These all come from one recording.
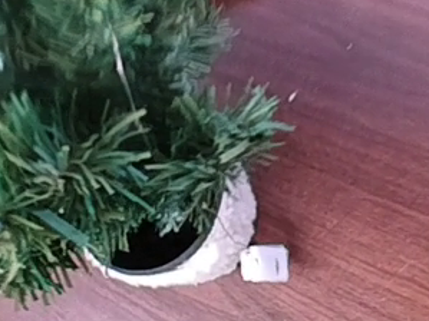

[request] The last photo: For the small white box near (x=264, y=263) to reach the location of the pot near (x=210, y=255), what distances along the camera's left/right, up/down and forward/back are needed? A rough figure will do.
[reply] Left 27 mm / up 11 mm / back 22 mm.
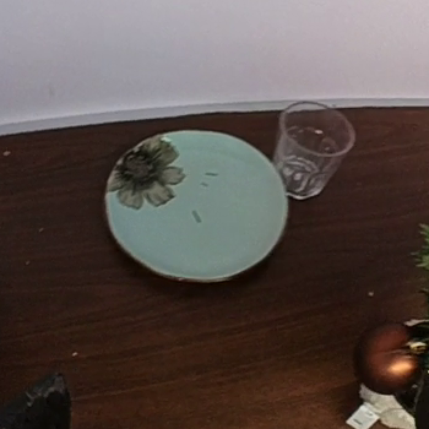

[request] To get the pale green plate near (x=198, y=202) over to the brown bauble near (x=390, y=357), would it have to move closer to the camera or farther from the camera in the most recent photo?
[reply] Closer.
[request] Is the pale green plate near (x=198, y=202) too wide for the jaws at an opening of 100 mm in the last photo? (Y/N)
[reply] Y.
